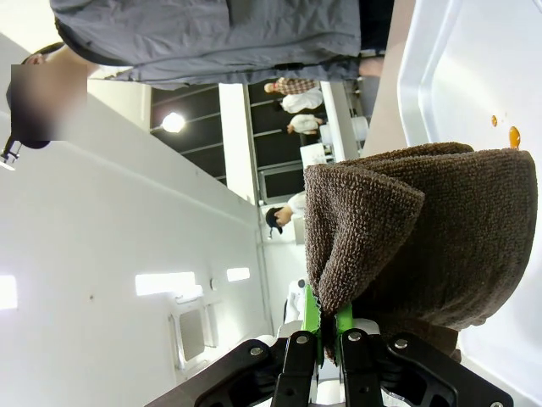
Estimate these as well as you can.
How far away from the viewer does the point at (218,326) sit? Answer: I'd estimate 356.5 centimetres.
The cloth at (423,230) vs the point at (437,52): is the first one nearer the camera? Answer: Yes
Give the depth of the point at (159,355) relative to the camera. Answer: Somewhere near 234.6 centimetres.
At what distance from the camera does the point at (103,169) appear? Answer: It's 218.5 centimetres away.
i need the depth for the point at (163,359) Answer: The depth is 237.8 centimetres.
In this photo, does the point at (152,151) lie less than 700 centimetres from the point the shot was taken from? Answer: Yes
